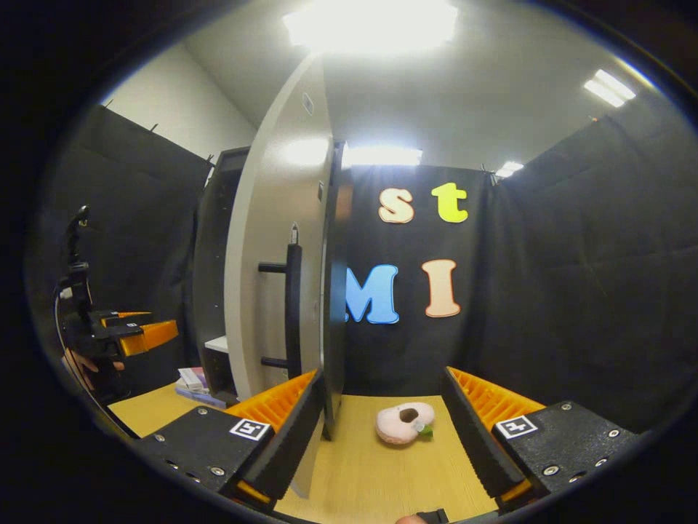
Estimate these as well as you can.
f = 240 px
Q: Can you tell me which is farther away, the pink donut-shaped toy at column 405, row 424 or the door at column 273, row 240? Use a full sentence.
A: When the pink donut-shaped toy at column 405, row 424 and the door at column 273, row 240 are compared by camera distance, the farther is the pink donut-shaped toy.
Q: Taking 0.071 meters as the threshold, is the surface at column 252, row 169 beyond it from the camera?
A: yes
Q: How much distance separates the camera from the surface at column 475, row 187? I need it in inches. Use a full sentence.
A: The distance from the camera to the surface at column 475, row 187 is 41.0 inches.
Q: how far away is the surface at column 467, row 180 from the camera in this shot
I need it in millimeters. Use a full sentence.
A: Seen from the camera, the surface at column 467, row 180 lies at a depth of 1059 millimeters.
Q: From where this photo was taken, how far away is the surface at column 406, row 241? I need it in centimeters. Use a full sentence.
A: The surface at column 406, row 241 lies at roughly 100.8 centimeters from the camera.
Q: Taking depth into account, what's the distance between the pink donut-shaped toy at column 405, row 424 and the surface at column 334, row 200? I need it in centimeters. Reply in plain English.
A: Straight-line distance, the pink donut-shaped toy at column 405, row 424 to the surface at column 334, row 200: 70.1 centimeters.
